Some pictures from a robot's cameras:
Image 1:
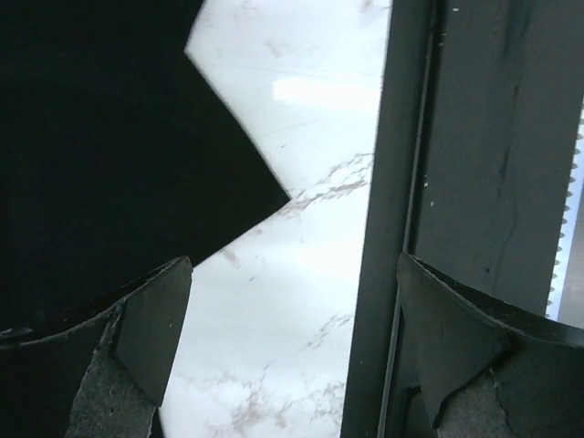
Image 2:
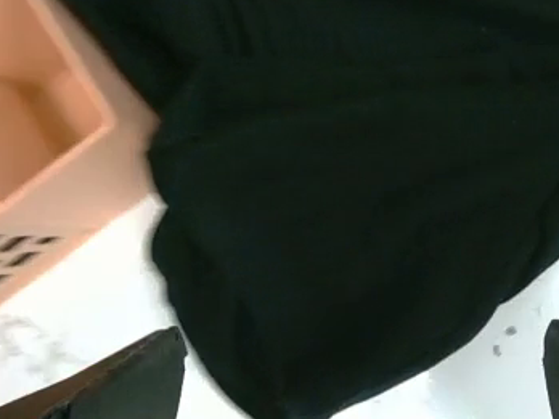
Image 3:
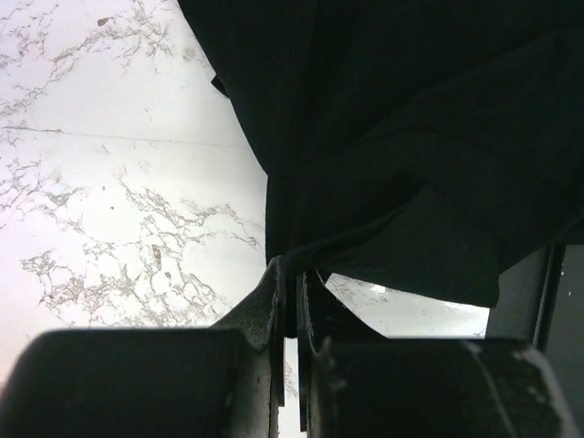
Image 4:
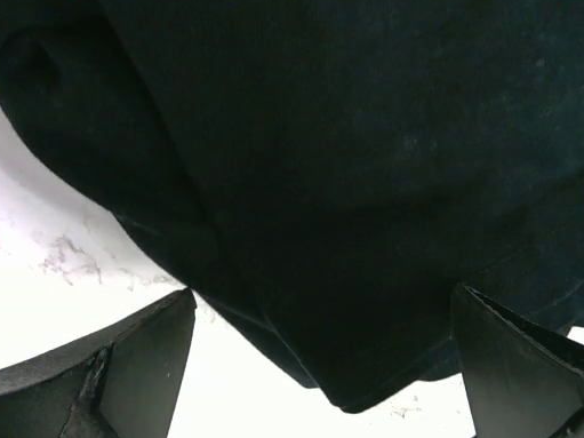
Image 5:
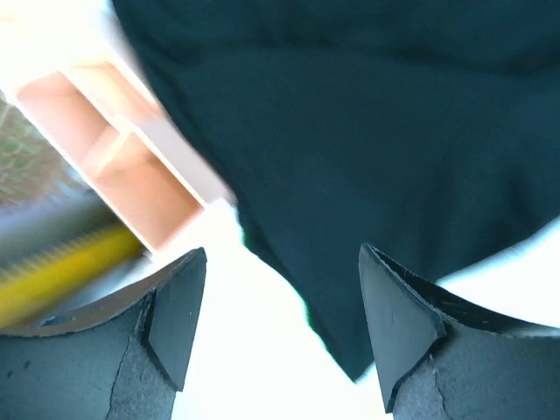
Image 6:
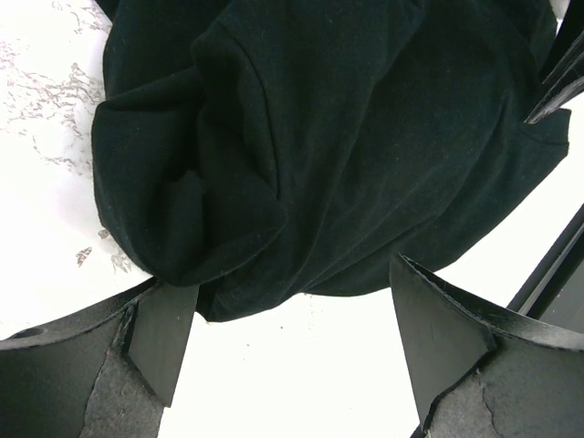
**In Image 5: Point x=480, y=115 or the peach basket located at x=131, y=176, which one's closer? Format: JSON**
{"answer": "point x=480, y=115"}

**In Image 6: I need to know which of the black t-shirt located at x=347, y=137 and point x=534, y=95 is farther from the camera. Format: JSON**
{"answer": "point x=534, y=95"}

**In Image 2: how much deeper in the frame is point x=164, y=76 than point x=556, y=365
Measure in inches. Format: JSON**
{"answer_in": 7.6}

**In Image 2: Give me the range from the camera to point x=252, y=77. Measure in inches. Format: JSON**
{"answer_in": 12.7}

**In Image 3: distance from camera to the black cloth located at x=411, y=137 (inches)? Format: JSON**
{"answer_in": 10.3}

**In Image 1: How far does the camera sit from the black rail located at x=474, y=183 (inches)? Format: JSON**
{"answer_in": 10.4}

